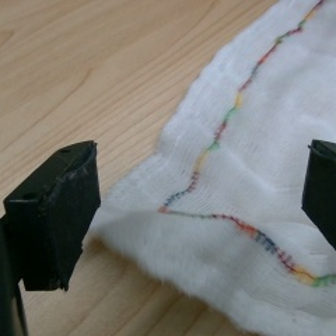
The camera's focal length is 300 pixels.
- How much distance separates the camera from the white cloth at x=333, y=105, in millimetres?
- Roughly 175 mm
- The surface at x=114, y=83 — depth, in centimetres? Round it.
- Roughly 18 cm
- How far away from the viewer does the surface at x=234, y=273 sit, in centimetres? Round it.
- Roughly 13 cm
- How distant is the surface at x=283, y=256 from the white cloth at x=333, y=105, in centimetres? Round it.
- Roughly 10 cm
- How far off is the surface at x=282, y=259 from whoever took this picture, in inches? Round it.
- Roughly 5 in
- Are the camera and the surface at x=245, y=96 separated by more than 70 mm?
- Yep
